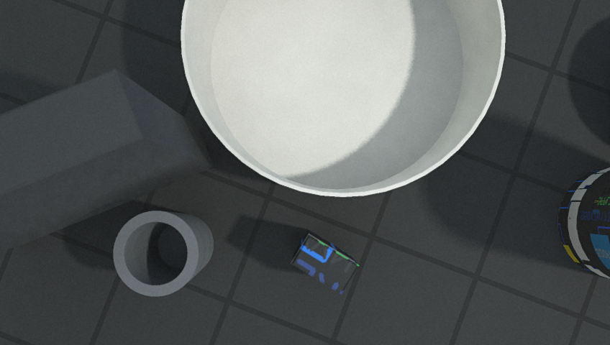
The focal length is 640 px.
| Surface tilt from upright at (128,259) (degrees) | 2 deg |
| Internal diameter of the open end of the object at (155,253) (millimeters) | 25 mm |
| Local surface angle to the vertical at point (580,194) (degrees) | 0 deg |
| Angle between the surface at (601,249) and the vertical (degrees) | 0 deg |
